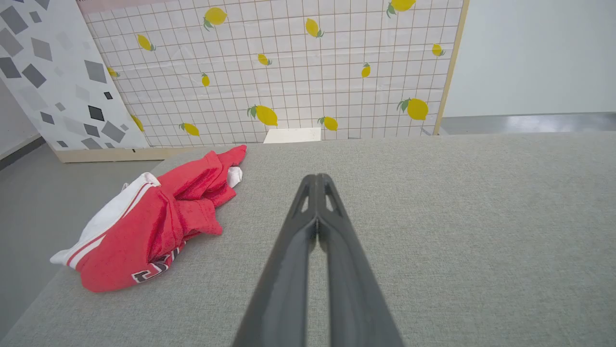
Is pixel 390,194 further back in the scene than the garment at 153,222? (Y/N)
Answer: Y.
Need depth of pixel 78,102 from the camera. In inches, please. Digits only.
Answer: 38.2
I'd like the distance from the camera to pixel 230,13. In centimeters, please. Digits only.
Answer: 74.4
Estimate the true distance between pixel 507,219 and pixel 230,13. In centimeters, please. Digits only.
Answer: 87.4
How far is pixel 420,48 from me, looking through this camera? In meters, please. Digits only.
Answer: 0.776
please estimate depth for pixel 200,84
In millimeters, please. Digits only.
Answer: 892
